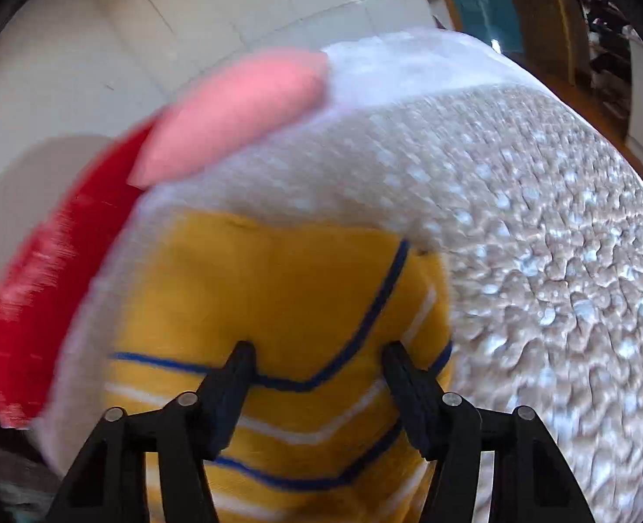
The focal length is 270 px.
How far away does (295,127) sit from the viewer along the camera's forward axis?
0.363m

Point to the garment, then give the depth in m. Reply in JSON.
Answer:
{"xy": [288, 299], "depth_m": 0.127}

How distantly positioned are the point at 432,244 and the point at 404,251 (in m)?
0.031

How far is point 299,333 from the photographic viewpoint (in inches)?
4.62

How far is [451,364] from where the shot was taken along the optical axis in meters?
0.103

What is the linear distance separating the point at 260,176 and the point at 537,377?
323mm

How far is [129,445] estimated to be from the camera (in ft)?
0.155

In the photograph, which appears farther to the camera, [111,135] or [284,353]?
[111,135]

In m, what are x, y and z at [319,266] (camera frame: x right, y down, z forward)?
(-0.001, 0.003, 0.131)

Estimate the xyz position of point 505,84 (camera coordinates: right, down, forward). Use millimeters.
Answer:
(229, -225, 220)

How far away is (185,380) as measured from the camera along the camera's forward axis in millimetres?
110

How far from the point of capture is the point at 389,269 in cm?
12.2

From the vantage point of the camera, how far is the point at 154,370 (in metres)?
0.114

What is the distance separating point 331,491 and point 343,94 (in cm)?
48.1

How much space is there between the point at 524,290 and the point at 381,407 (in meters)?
0.088

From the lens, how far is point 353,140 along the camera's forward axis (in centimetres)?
25.8

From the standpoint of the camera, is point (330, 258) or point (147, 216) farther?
point (147, 216)

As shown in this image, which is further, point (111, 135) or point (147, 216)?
point (111, 135)
